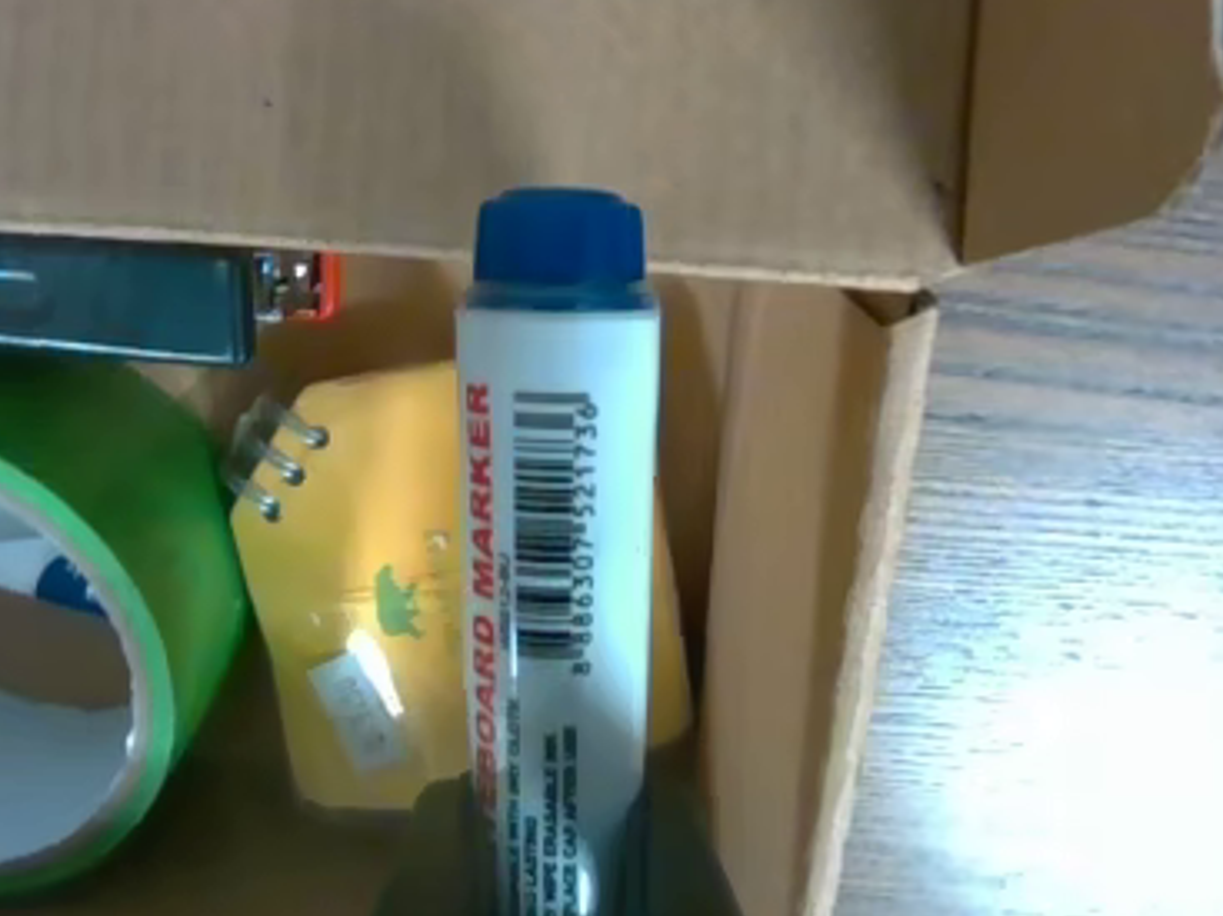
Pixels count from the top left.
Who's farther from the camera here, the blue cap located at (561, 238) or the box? the box
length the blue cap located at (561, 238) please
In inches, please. 0.4 inches
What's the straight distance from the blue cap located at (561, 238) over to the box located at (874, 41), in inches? 2.0 inches
